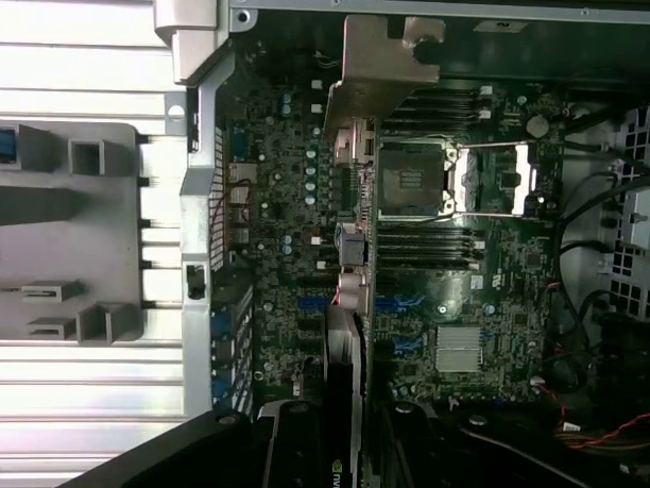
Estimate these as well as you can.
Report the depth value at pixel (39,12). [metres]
about 0.377 metres
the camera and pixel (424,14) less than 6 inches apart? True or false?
false
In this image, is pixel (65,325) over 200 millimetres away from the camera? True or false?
true
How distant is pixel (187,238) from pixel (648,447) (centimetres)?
about 39.0 centimetres
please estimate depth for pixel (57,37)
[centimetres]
about 38.0 centimetres
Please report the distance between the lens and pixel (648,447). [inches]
about 13.1 inches
